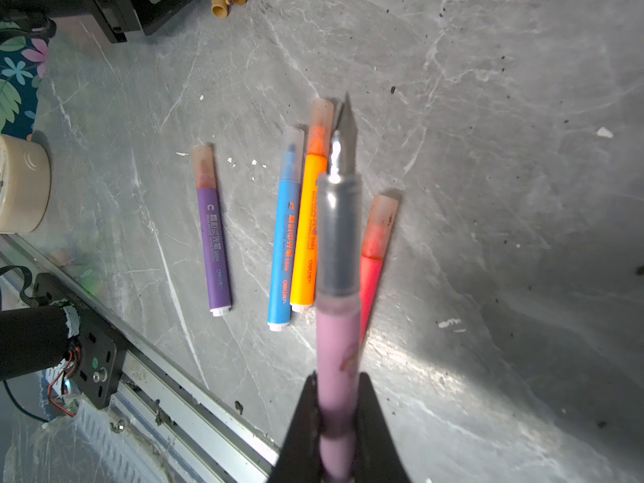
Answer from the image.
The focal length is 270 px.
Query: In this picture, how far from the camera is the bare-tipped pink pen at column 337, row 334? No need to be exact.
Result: 7 cm
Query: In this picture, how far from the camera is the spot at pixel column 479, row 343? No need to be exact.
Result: 14 cm
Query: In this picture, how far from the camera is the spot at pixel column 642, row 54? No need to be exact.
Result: 11 cm
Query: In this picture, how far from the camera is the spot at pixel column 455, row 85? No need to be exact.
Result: 15 cm
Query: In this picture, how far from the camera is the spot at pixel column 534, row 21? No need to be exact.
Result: 13 cm
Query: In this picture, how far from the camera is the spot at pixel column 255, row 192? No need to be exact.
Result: 22 cm
